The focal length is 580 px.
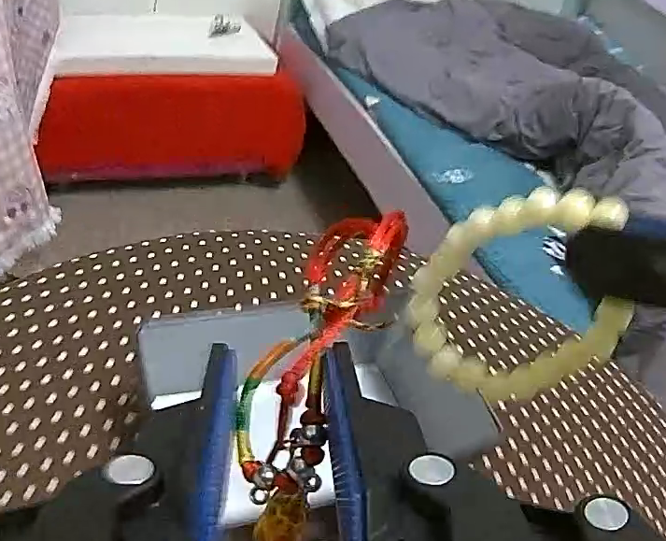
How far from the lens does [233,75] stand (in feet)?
4.424

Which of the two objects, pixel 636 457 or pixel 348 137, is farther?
pixel 348 137

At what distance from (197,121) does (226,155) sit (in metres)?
0.141

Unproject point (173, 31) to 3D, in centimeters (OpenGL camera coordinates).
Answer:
(-40.7, 61.6, -136.2)

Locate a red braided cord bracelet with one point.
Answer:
(359, 258)

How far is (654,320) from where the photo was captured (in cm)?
74.0

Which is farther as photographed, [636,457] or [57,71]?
[57,71]

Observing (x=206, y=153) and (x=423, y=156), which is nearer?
(x=423, y=156)

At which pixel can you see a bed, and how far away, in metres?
[508,127], 1.180 metres

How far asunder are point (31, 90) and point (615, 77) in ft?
4.758

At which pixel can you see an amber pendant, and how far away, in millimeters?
[281,524], 116 millimeters

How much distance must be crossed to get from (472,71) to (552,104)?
238 millimetres

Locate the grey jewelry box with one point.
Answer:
[172, 361]

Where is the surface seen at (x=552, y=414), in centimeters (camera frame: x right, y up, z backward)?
(14.2, -9.4, -34.6)

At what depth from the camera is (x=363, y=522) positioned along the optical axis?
78 mm

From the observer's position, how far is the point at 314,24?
1421 mm

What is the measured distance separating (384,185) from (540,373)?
1086 mm

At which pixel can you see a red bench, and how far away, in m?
(172, 118), 1.321 m

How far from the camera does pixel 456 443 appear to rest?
0.231m

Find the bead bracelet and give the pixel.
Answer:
(471, 370)

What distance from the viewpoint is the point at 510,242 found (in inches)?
39.14

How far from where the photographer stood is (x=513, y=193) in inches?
43.44

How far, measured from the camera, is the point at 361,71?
132.3 cm
